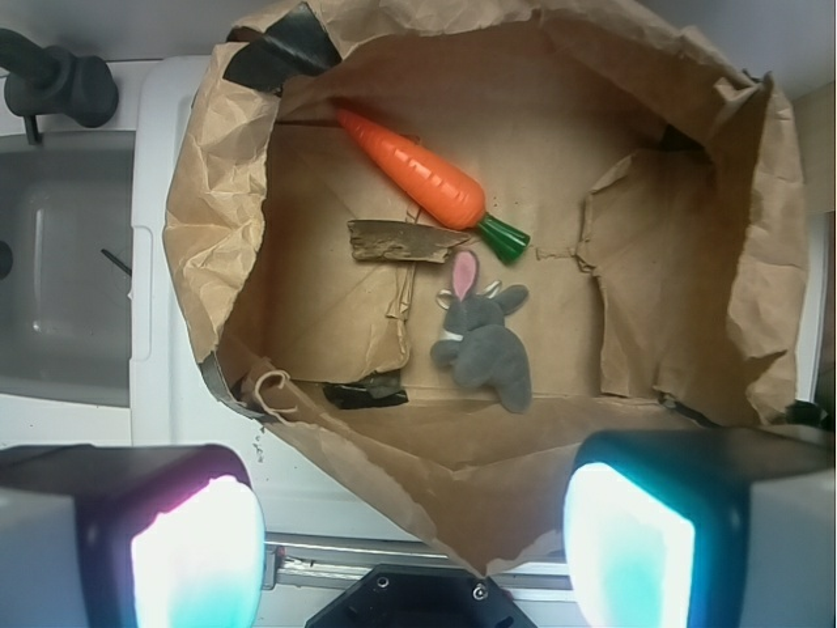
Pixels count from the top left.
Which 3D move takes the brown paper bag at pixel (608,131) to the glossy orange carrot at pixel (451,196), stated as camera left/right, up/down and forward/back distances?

9.5 cm to the left / 4.5 cm down / 1.5 cm back

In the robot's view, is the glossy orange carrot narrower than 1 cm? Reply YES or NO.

NO

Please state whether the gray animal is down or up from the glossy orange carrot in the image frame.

down

